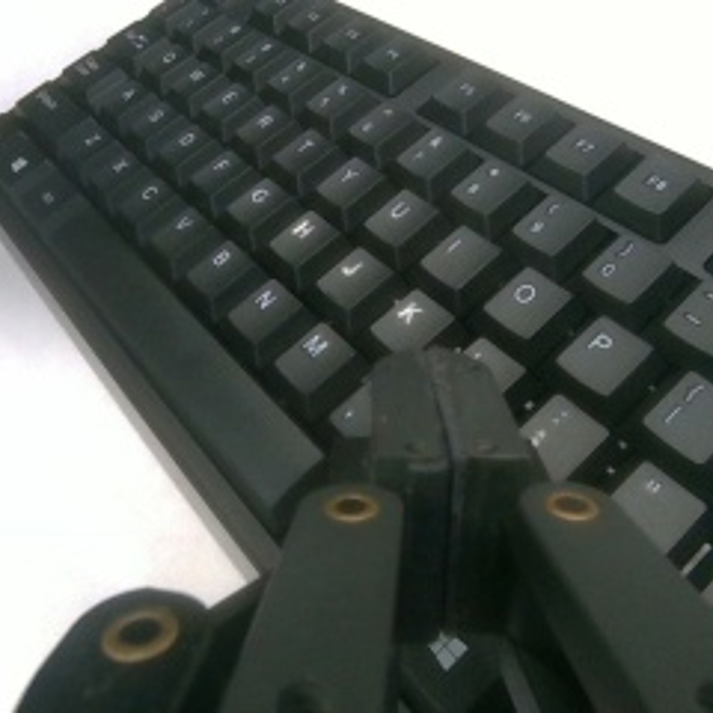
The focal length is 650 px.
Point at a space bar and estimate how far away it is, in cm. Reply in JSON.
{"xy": [265, 453], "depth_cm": 12.7}
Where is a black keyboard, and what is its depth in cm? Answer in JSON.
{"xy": [292, 200], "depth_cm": 16.2}
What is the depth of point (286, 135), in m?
0.178
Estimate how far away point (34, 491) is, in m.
0.156
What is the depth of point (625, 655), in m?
0.049
